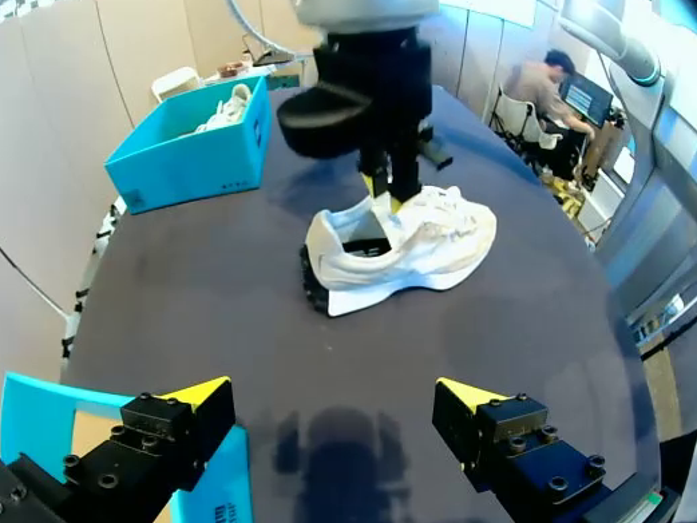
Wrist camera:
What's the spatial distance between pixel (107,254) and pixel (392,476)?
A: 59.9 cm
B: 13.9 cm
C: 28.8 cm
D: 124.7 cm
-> A
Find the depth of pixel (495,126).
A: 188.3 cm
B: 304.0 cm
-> A
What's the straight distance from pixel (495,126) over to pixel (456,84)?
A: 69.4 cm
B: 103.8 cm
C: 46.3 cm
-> C
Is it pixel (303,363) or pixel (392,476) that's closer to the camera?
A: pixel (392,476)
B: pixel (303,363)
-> A
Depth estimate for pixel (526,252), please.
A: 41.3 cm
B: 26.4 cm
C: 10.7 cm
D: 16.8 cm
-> A
